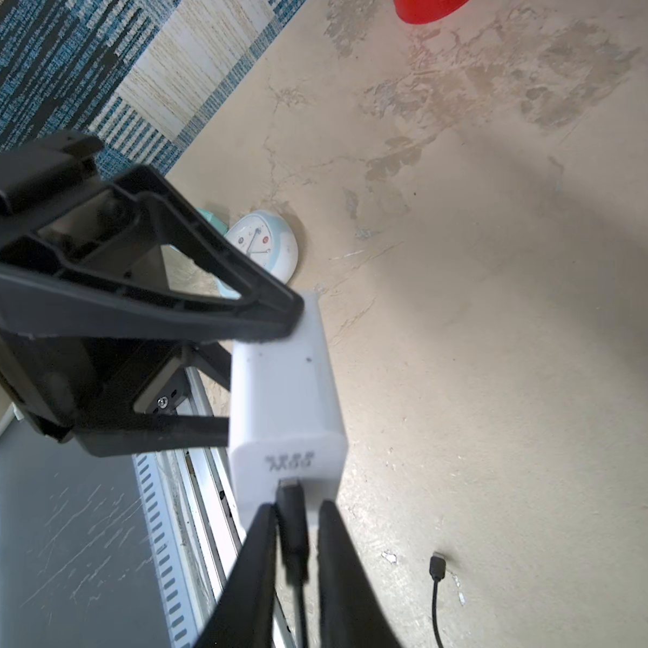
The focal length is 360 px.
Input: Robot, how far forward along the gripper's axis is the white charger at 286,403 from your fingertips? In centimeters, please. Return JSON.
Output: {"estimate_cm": 1.3}
